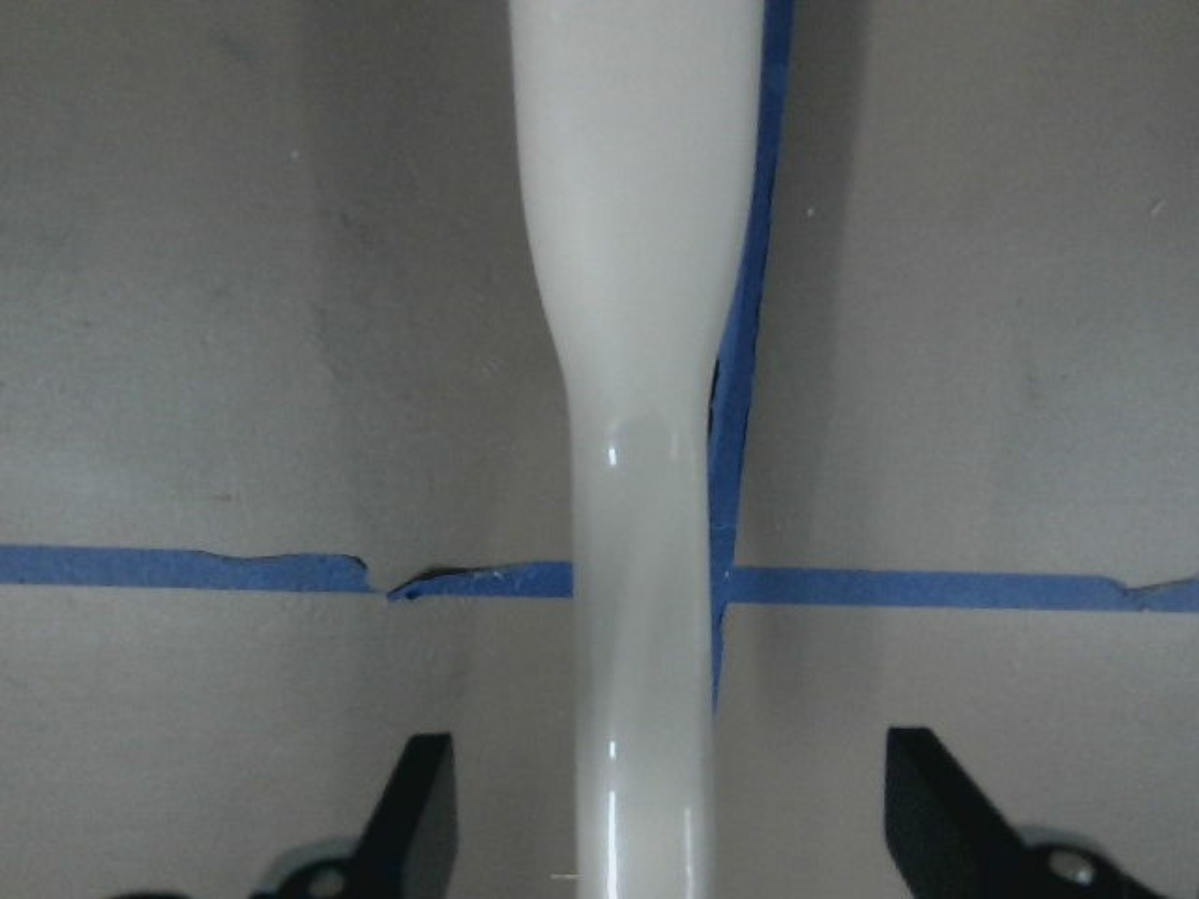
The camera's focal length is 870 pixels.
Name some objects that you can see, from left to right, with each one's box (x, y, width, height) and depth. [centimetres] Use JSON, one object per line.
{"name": "blue tape", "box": [0, 545, 371, 49], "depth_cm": 20.2}
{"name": "blue tape", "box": [388, 562, 185, 37], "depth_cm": 21.2}
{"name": "white plastic spoon", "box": [510, 0, 252, 899], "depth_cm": 13.0}
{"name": "blue tape", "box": [708, 0, 86, 691], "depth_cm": 19.8}
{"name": "blue tape", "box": [731, 567, 468, 45], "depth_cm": 21.5}

